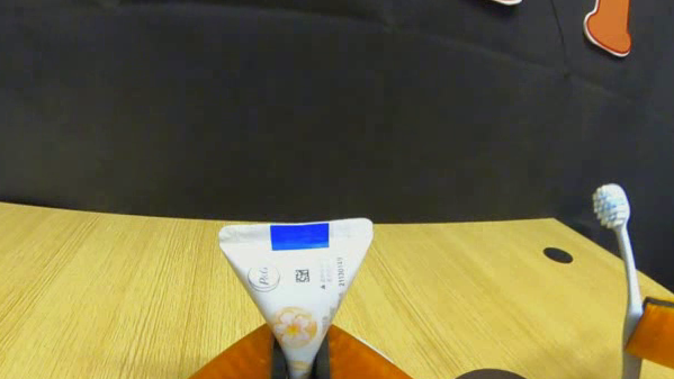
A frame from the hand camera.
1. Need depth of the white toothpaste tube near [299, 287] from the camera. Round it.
4 inches from the camera.
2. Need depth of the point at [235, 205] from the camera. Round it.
19 inches from the camera.
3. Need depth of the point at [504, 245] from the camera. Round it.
21 inches from the camera.
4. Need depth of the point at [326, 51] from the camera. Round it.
16 inches from the camera.
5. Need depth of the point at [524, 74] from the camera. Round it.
19 inches from the camera.
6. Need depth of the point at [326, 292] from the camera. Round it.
4 inches from the camera.
